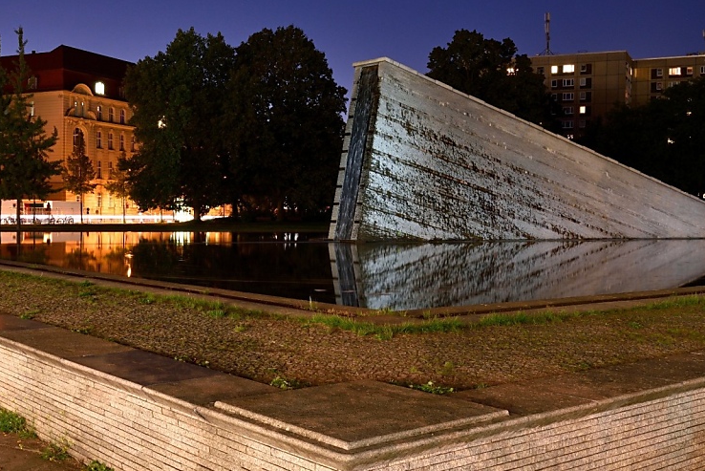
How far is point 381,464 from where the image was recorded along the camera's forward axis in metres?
3.54

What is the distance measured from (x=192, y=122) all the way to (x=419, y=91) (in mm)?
33857

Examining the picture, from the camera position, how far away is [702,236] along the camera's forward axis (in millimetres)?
32692

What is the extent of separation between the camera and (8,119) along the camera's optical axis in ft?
135

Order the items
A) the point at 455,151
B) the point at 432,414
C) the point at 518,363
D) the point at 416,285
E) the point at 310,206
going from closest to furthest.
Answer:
1. the point at 432,414
2. the point at 518,363
3. the point at 416,285
4. the point at 455,151
5. the point at 310,206

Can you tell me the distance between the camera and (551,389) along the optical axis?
488 centimetres

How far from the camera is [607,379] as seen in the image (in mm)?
5205

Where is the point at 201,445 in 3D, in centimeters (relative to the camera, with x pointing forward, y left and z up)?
(422, 75, -104)

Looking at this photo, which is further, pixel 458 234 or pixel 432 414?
pixel 458 234

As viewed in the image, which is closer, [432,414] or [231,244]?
[432,414]

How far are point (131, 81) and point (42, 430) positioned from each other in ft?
191

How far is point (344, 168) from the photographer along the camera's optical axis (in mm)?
25173

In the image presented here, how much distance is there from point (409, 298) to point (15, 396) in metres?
6.01

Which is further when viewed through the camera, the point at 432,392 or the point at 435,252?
the point at 435,252

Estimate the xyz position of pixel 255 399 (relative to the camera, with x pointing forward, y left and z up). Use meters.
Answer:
(4.39, 0.50, -0.84)

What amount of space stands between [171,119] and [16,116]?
16.2 m

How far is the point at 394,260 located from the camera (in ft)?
61.1

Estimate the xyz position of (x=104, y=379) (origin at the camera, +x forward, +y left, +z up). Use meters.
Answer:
(5.06, 1.47, -0.86)

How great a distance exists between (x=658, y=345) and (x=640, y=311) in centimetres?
253

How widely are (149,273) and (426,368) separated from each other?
381 inches

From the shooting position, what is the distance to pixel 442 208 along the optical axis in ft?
86.3

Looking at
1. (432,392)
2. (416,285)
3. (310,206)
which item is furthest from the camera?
(310,206)

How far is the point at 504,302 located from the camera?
10.2 m
